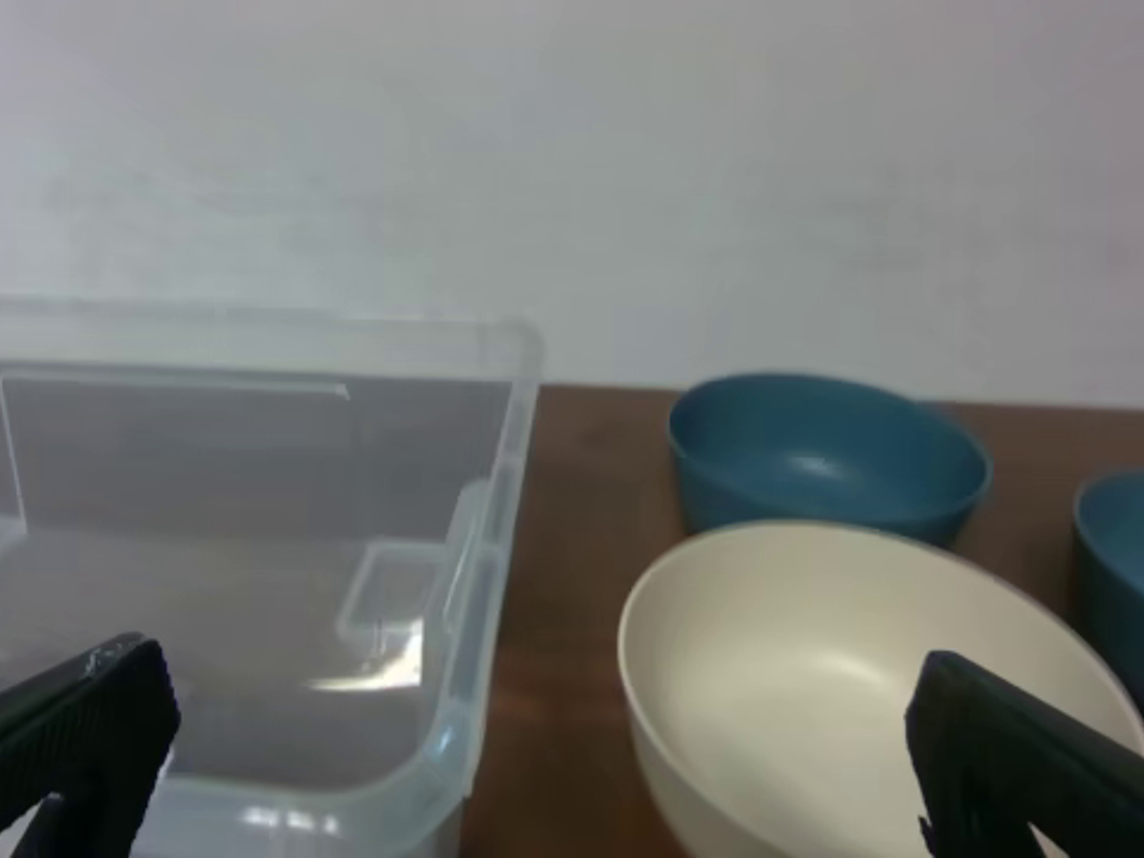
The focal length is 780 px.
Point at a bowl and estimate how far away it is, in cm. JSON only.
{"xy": [818, 449], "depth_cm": 49.0}
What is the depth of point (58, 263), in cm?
61.0
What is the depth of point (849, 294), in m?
0.567
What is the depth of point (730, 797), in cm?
28.6
